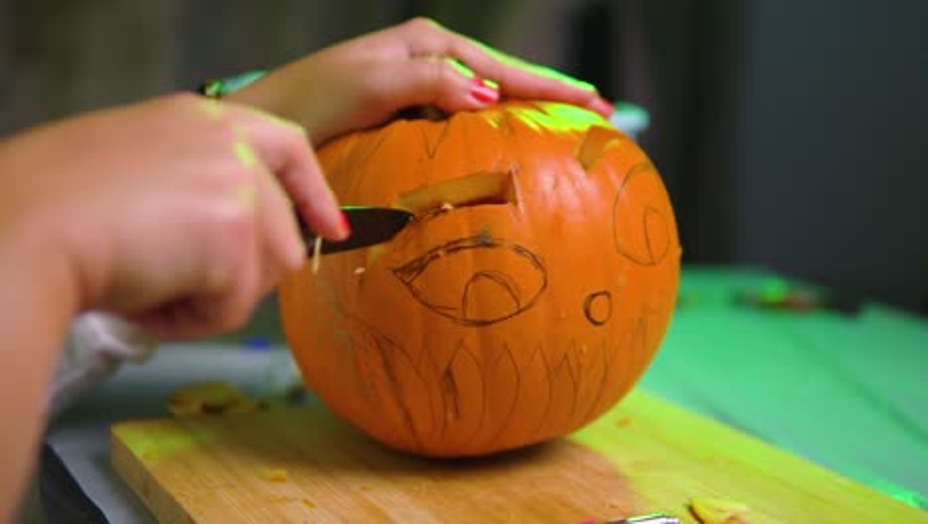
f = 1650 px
The estimated width of the pumpkin located at (486,280) is 8.3 inches.
